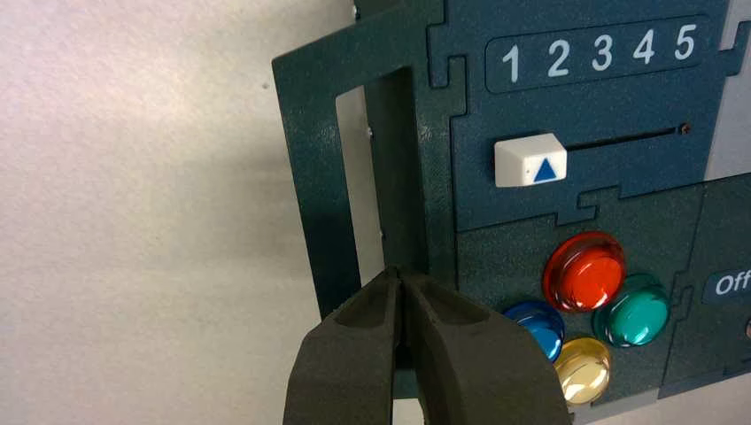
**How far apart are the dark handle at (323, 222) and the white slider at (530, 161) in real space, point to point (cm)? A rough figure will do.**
My estimate is 6 centimetres.

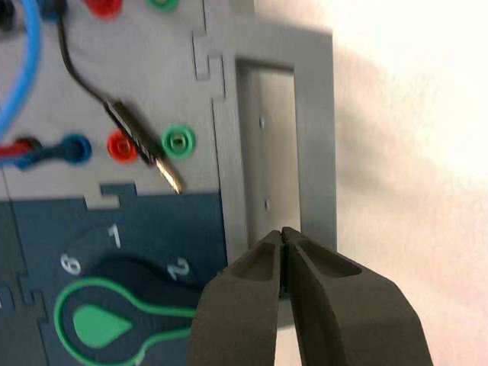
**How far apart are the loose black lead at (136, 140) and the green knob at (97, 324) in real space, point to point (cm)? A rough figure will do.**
My estimate is 8 centimetres.

